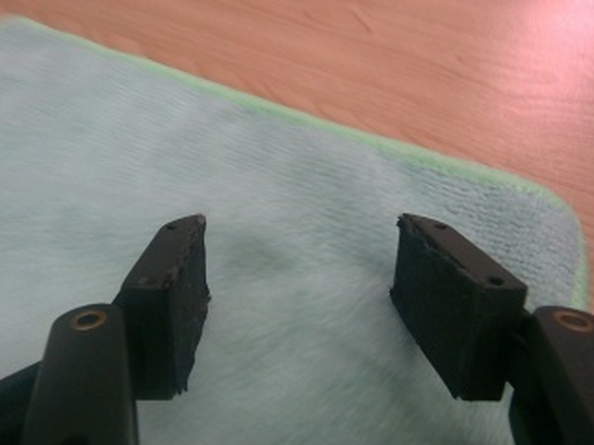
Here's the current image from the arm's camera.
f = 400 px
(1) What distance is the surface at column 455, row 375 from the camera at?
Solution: 2.9 inches
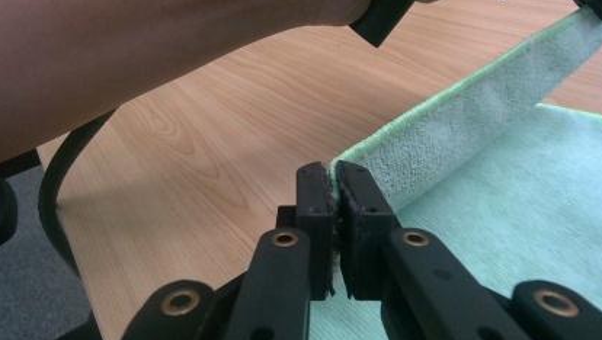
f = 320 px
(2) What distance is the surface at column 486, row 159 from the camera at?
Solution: 8.3 inches
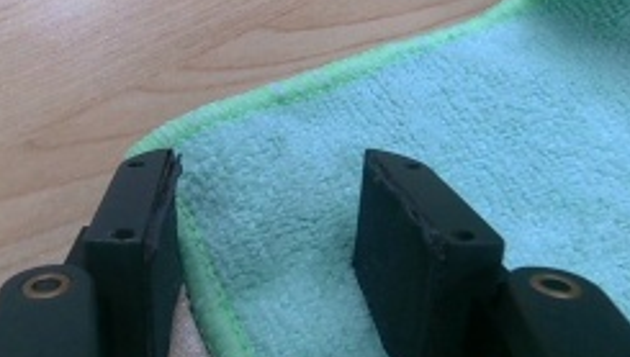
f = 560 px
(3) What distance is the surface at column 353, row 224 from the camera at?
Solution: 4.1 inches
